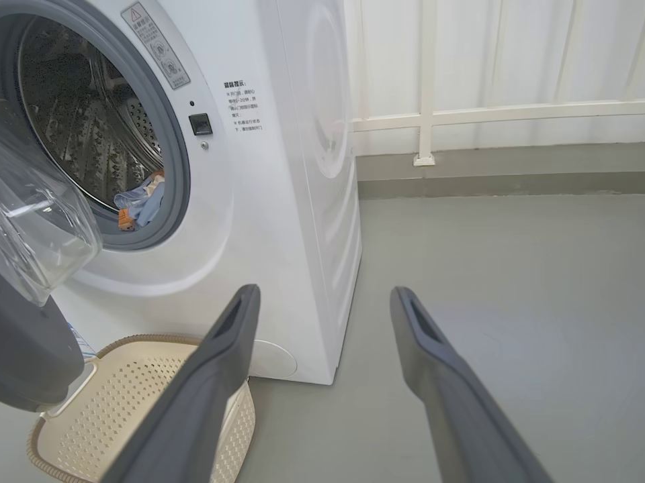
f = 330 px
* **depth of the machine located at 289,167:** 12.8 in
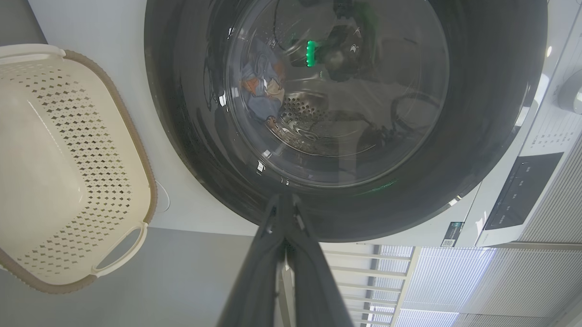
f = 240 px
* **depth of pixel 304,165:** 14.8 in
